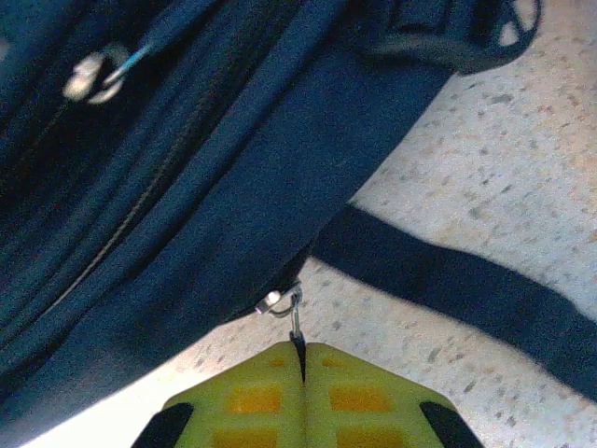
Input: Quick one: how much further out is the surface at (389, 244) than the surface at (361, 86) in metres?
Output: roughly 0.036 m
Input: Say which is nearer to the lens: the surface at (349, 242) or the surface at (159, 30).
Output: the surface at (159, 30)
Input: So how far is the surface at (159, 30) from the surface at (361, 86) in metres?
Output: roughly 0.050 m
Input: Please identify which of the surface at (446, 47) and the surface at (533, 322) is nearest the camera.
Output: the surface at (446, 47)
Input: distance camera the surface at (168, 376)
Measure in metres.
Output: roughly 0.125 m
